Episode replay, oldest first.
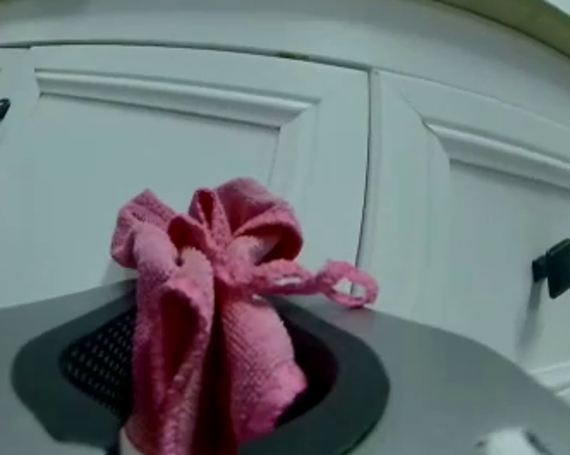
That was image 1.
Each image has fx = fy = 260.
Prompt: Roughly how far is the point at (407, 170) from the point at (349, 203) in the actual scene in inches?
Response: 1.6

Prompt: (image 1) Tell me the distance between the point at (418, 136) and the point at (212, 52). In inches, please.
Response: 5.5

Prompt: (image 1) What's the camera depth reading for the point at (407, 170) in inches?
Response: 5.7

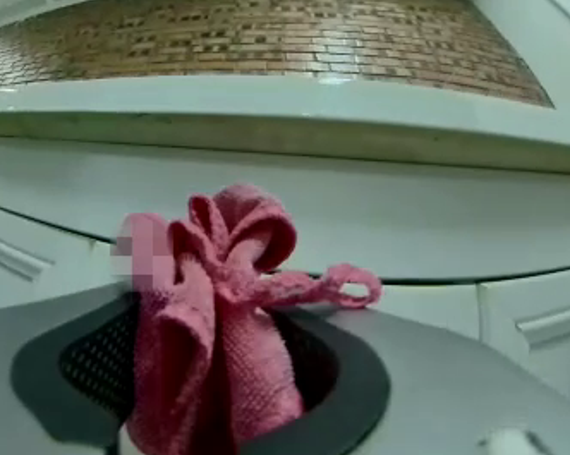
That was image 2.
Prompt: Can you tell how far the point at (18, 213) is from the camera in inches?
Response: 6.6

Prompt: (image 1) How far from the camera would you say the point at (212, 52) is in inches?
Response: 5.4

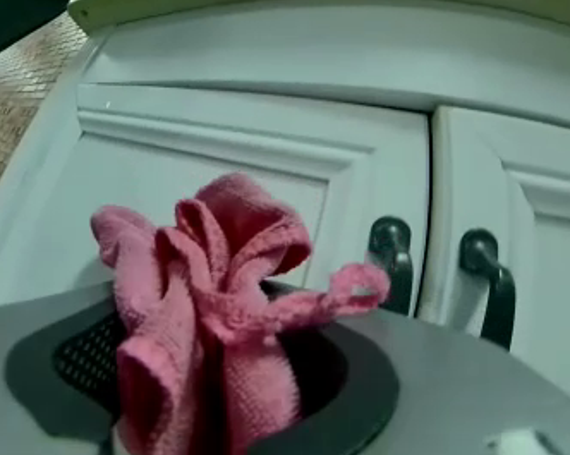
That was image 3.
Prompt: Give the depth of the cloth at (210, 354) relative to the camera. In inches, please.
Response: 3.1

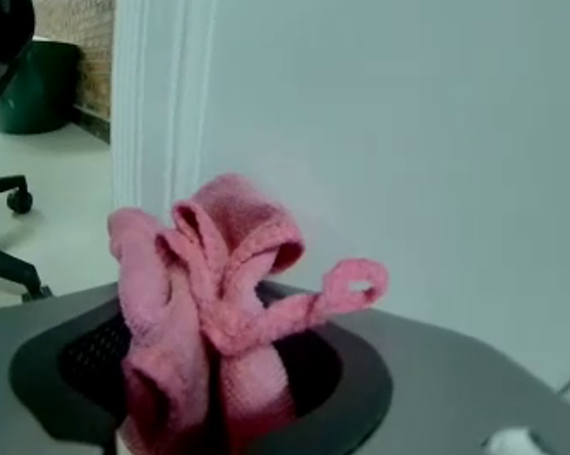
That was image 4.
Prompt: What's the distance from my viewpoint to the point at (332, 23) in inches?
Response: 2.9

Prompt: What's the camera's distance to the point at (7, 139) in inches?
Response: 29.8

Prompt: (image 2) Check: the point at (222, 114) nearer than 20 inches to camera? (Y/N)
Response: Y.

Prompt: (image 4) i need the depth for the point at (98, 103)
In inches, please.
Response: 39.6

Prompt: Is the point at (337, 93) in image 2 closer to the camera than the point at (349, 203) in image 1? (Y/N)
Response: N.

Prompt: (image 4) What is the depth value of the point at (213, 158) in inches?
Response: 4.8

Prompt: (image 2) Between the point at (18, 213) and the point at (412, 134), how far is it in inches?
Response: 14.0

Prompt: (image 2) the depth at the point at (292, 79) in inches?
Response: 7.3

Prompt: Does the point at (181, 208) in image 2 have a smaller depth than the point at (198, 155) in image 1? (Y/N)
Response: N.

